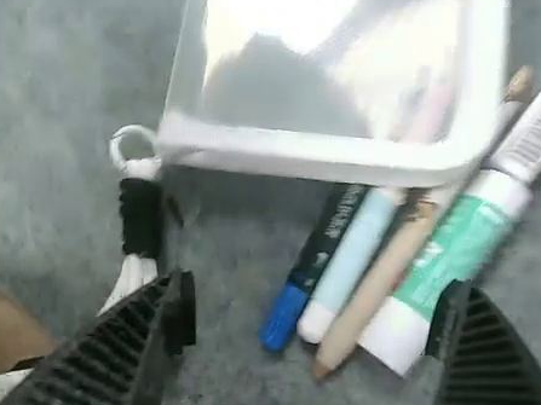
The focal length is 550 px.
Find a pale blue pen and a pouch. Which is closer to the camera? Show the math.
Pale blue pen: pixel (354, 262), depth ≈ 20.4 cm
Pouch: pixel (335, 51), depth ≈ 22.5 cm
Compare the depths: 20.4 < 22.5
Closer to the camera: pale blue pen
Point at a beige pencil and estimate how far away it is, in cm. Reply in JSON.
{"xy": [370, 299], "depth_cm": 20.0}
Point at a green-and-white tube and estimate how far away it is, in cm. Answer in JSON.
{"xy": [481, 208], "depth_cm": 19.4}
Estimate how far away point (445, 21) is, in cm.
21.8
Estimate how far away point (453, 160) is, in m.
0.20
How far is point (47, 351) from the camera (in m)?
0.23
